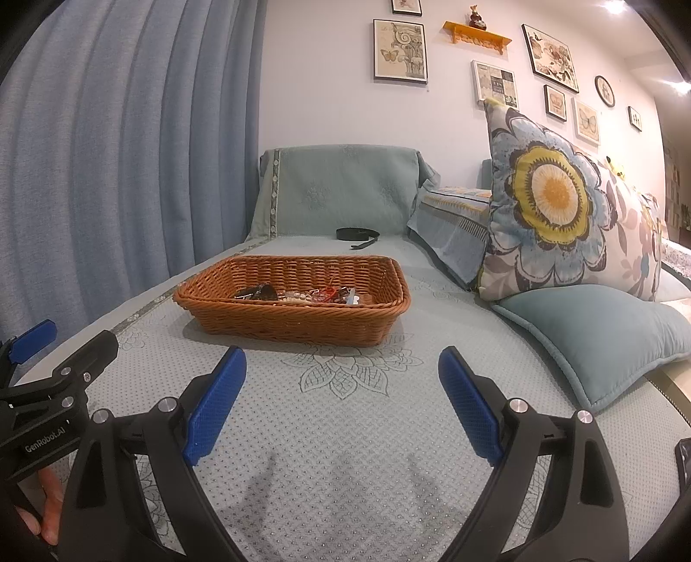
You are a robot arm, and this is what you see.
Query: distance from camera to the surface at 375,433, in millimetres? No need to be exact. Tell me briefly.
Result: Roughly 180 millimetres from the viewpoint.
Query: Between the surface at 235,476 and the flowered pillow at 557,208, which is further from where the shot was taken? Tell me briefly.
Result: I think the flowered pillow at 557,208.
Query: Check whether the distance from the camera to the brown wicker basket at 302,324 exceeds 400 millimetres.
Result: No.
